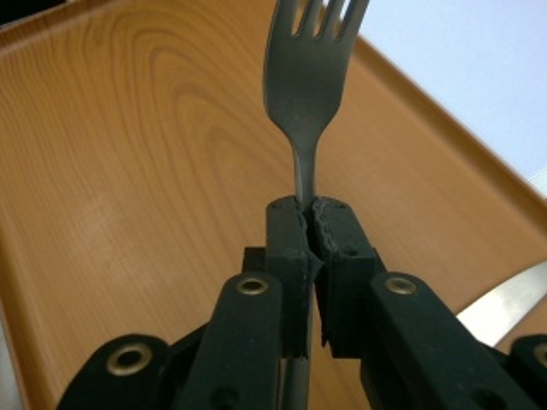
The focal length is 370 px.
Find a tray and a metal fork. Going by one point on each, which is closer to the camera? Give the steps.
Tray: at (125, 151), depth ≈ 23.8 cm
Metal fork: at (308, 50), depth ≈ 9.9 cm
Comparison: 9.9 < 23.8
Closer to the camera: metal fork
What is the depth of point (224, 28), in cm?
28.5
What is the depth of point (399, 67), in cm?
26.2
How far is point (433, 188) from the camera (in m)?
0.212
